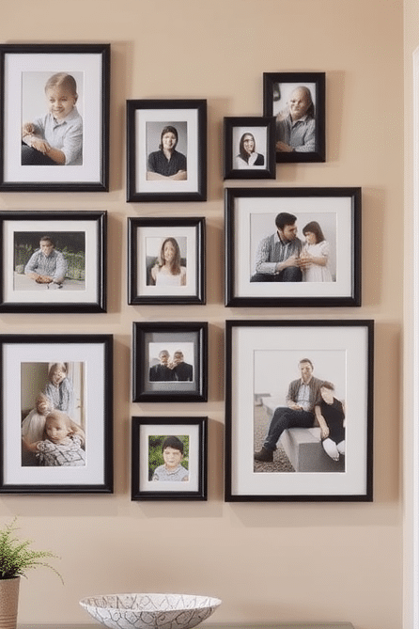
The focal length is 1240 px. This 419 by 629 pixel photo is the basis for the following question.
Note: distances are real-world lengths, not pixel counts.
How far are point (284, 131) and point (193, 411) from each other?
0.83 metres

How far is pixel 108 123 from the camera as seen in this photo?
3520 millimetres

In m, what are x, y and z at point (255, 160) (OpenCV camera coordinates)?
(0.13, -0.43, 3.51)

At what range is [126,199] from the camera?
11.5ft

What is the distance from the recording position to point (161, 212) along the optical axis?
354 cm

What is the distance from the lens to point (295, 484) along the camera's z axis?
3493 mm

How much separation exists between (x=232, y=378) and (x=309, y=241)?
0.44 metres

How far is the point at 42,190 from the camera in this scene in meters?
3.50

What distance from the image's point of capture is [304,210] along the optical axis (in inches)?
138

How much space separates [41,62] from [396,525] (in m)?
1.64

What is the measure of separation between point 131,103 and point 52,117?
23cm

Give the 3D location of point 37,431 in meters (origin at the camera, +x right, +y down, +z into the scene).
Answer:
(-0.49, 0.33, 3.48)

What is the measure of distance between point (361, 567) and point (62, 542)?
0.85 metres

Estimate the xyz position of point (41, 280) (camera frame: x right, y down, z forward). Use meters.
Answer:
(-0.47, -0.10, 3.50)

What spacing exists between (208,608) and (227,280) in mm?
903

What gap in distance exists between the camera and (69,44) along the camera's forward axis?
11.5ft

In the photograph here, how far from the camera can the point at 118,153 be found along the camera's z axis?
3.53m

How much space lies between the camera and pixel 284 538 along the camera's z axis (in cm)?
350
